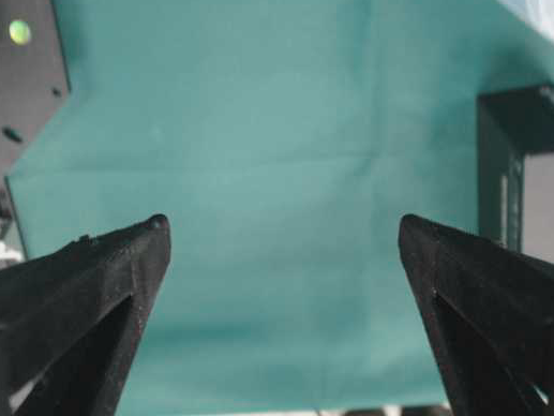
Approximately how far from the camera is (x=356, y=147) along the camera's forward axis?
1.470 ft

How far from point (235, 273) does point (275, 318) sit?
0.052m

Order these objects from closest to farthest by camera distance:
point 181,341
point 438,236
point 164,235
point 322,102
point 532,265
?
point 532,265 → point 438,236 → point 164,235 → point 322,102 → point 181,341

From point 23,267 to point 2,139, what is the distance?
1.053 feet

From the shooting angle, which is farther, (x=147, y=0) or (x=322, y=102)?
(x=322, y=102)

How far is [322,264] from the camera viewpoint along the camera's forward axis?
1.630 feet

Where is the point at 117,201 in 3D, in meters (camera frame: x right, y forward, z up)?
(-0.108, 0.460, 0.005)

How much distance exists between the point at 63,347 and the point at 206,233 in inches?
14.51

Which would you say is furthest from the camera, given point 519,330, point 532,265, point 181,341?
point 181,341

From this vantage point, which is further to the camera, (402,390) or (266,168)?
(402,390)

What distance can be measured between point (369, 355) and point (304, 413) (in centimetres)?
8.4

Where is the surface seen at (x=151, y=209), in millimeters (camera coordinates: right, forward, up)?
(-85, 465, -1)

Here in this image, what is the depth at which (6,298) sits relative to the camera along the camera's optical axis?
106mm

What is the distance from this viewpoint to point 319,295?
51.2 cm

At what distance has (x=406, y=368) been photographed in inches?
21.47

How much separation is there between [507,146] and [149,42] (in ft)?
0.706

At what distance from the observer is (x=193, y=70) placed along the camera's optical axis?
0.409 m

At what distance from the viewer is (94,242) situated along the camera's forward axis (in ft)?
0.456

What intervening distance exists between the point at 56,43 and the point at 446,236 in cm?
31.3

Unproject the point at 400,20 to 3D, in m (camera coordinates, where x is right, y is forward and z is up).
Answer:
(0.073, 0.404, 0.111)

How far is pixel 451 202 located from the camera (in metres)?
0.475

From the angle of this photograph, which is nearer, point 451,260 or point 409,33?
point 451,260

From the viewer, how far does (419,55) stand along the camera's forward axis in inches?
16.41
